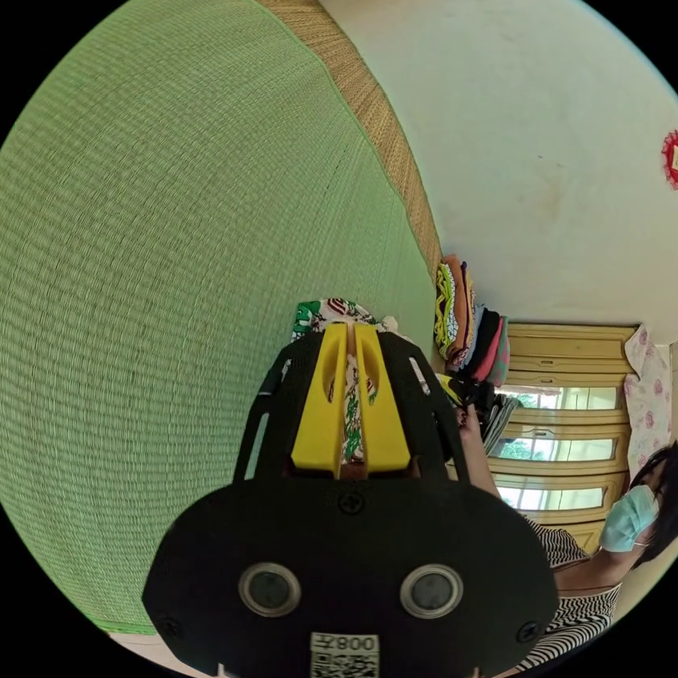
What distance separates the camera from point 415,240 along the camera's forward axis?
0.554 meters

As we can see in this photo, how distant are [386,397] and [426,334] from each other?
68.1 centimetres

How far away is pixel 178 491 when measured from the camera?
4.87 inches

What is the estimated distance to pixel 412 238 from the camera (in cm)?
53.9

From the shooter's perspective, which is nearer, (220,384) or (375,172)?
(220,384)

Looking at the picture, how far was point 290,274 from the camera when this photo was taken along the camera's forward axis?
0.713 ft

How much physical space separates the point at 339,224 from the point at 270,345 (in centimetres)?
18.5

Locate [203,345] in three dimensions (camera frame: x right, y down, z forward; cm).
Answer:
(-10.1, 0.5, 15.1)

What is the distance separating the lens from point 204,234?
141mm

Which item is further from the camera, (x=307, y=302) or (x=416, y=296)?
(x=416, y=296)

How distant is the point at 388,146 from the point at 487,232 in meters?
0.589

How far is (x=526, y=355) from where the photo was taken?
123.4 cm

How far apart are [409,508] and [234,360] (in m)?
0.167

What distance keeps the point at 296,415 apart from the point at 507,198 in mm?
900

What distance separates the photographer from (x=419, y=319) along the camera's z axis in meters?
0.623

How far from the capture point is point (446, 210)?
0.698m

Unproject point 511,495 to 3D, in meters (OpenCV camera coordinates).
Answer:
(1.157, 1.084, 1.019)

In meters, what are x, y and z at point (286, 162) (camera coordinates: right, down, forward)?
(-0.058, -0.185, 0.191)

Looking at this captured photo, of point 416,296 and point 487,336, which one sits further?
point 487,336

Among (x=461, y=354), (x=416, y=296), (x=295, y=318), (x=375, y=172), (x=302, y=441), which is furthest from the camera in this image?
(x=461, y=354)

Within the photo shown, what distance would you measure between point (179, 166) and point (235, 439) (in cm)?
22.2

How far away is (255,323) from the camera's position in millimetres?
190

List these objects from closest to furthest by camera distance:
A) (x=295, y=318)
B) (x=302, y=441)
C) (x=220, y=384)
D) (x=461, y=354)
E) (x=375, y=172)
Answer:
(x=302, y=441), (x=220, y=384), (x=295, y=318), (x=375, y=172), (x=461, y=354)
